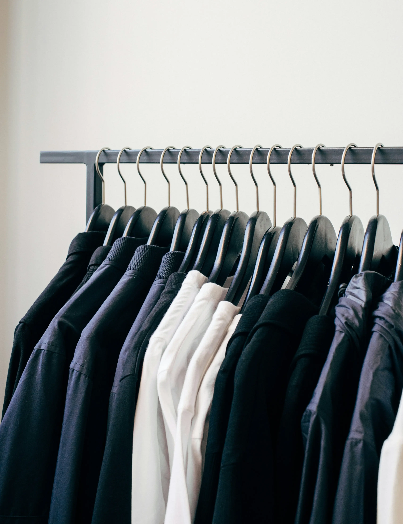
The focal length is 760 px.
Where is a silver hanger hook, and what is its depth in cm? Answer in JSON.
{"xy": [273, 181], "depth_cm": 108.0}
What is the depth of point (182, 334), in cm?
93.3
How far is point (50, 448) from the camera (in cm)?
95.5
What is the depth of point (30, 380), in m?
0.95
